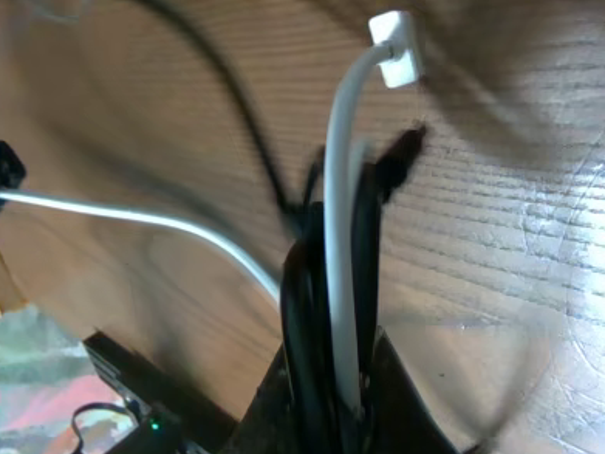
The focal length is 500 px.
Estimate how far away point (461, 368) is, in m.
0.20
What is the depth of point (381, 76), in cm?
17.1
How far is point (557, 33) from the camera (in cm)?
12.8
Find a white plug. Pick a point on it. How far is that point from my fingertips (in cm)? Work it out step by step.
Where the fingertips would meet: pixel (321, 377), depth ≈ 9.5 cm
White plug: pixel (390, 25), depth ≈ 15.2 cm
Ahead = object depth − fingertip depth = 15.2 − 9.5 = 5.7 cm
Right of the fingertips ≈ 2.1 cm
Down from the fingertips ≈ -8.6 cm
Straight-line distance = √(ahead² + right² + down²) = √(5.7² + 2.1² + (-8.6)²) = 10.5 cm
